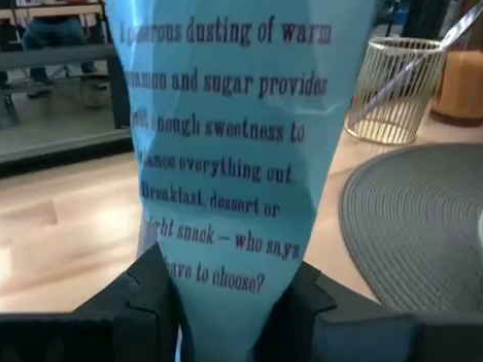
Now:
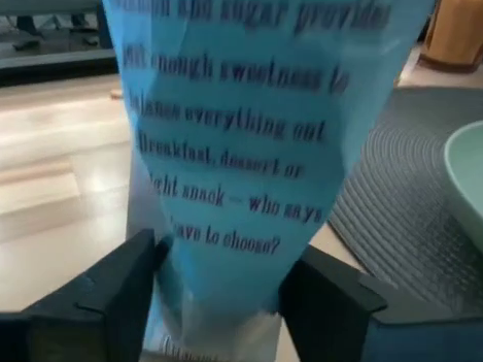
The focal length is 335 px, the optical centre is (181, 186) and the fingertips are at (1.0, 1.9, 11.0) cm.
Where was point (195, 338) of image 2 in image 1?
out of view
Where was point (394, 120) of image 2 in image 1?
[420, 182]
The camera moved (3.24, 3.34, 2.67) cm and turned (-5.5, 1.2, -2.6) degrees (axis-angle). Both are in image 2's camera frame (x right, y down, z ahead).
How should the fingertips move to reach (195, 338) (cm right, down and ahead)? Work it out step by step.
Same point in image 1: out of view, so can't triangulate
Estimated depth ≈ 9.6 cm
Right of the camera = (x - centre x) · depth / focal length = (195 - 181) · 9.6 / 335 = 0.4 cm
Down from the camera = (y - centre y) · depth / focal length = (338 - 186) · 9.6 / 335 = 4.4 cm
From the fingertips = (right, down, depth) - fingertips = (0.4, 4.4, 9.6) - (1.0, 1.9, 11.0) = (-0.6, 2.5, -1.4) cm
Between the fingers? no
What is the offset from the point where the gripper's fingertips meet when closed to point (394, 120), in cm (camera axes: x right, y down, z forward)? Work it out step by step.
Same point in image 1: (420, 182)
Lens distortion: small
Without the rotation = (420, 182) rotated by (5.5, -1.2, 2.6) degrees = (411, 161)
Disparity in y = 161 - 120 = 41 px
Pixels from centre = 161 - 186 = -25 px
Depth = (focal length · move down - pixels from centre · move ahead) / disparity = (335 · 3.34 - (-25) · 2.67) / 41 = (1118.9 - (-66.75)) / 41 = 1185.65 / 41 = 28.9 cm
Right of the camera ≈ 18.6 cm
Down from the camera ≈ -5.8 cm
From the fingertips = (right, down, depth) - fingertips = (18.6, -5.8, 28.9) - (1.0, 1.9, 11.0) = (17.6, -7.7, 17.9) cm
Between the fingers? no
